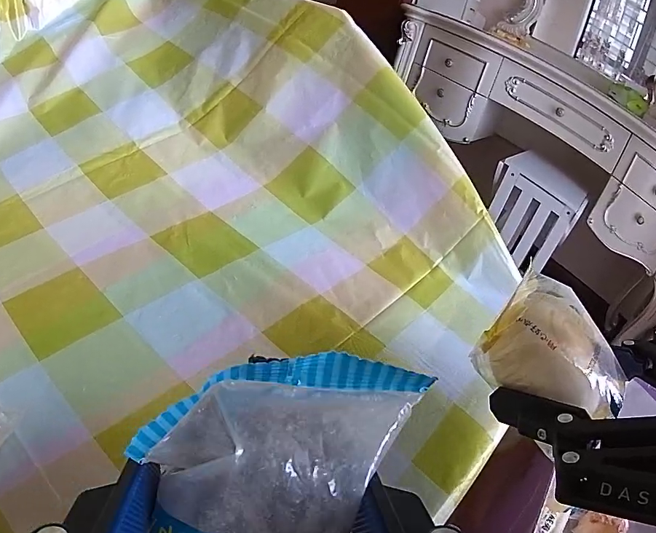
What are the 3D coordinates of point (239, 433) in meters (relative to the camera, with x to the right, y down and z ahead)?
(-0.020, 0.038, 0.096)

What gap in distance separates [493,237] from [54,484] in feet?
1.168

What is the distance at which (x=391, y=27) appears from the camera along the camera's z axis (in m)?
1.437

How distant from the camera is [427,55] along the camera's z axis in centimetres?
135.6

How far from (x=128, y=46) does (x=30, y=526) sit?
475 mm

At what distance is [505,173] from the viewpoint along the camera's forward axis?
117.1 centimetres

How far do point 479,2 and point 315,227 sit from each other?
1.600 meters

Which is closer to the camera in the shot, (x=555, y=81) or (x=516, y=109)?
(x=555, y=81)

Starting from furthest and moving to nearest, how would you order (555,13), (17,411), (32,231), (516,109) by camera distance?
(555,13) > (516,109) > (32,231) > (17,411)

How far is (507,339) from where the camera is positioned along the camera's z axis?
18.7 centimetres

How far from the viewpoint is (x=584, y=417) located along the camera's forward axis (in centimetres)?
16.1

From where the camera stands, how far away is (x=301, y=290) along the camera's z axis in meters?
0.295

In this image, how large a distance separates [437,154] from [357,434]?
314mm

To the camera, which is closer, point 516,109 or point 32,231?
point 32,231

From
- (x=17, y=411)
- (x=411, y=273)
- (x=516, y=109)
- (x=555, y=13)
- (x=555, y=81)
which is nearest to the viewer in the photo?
(x=17, y=411)

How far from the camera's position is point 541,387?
0.182m

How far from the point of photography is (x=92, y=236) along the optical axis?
28.1 cm

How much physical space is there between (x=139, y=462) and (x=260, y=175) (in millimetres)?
316

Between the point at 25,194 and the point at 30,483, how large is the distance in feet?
0.793

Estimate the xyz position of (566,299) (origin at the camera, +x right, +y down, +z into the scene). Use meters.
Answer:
(0.121, 0.012, 0.203)

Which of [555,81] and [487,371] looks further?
[555,81]

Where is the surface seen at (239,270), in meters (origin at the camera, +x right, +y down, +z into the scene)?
(-0.059, 0.002, 0.294)

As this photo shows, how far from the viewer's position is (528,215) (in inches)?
46.18
